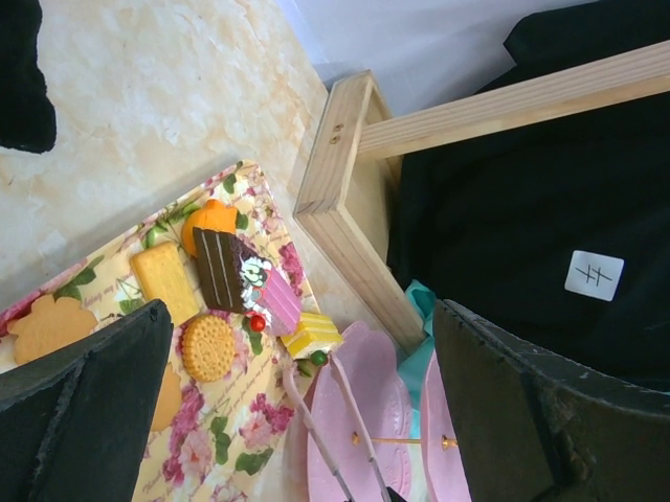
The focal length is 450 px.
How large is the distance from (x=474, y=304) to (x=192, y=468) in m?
0.431

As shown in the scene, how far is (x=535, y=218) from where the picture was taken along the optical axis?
580 mm

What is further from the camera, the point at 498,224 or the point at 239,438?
the point at 498,224

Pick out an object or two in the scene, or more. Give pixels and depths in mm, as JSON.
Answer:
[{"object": "round biscuit", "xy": [207, 348], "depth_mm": 314}, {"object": "floral cloth", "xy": [225, 429], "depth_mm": 336}, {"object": "chocolate slice", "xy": [218, 270], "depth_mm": 311}]

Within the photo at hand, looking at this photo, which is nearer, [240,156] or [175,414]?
[175,414]

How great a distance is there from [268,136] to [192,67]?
10.7 centimetres

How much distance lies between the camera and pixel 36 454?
0.232ft

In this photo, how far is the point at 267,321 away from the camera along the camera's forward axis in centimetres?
37.1

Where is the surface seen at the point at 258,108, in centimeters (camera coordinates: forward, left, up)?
(44.0, 7.6, 14.1)

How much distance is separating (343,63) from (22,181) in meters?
0.454

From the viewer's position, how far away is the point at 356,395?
0.533 meters

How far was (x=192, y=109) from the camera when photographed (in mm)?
357

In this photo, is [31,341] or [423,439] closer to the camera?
[31,341]

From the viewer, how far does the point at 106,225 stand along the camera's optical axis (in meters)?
0.274

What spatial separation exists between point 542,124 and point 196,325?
0.482 meters

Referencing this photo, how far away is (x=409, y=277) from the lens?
686 mm

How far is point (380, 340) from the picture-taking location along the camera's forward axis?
0.578m

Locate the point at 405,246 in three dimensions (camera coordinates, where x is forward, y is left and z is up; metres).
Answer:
(0.684, -0.103, 0.007)
